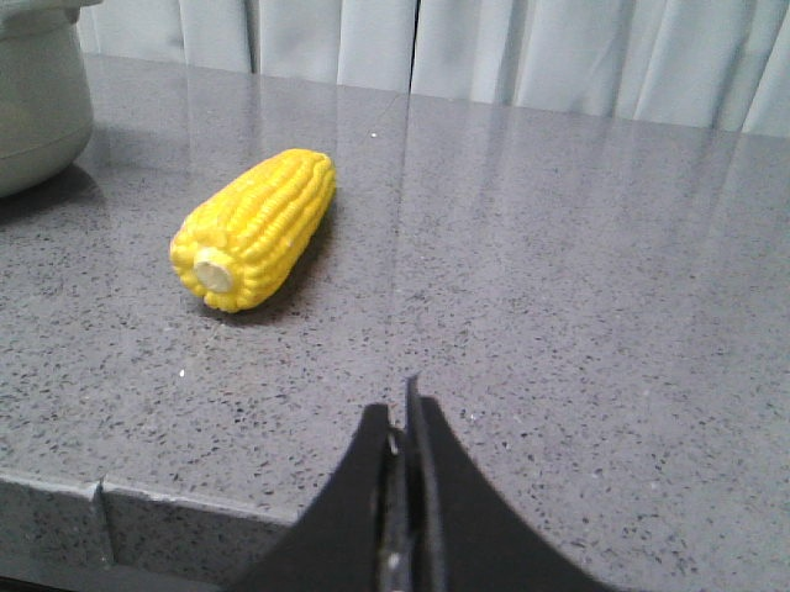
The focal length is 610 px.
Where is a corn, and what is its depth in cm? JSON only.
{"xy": [240, 243], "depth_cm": 26.0}
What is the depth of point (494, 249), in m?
0.367
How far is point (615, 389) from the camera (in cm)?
25.7
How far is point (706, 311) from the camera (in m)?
0.323
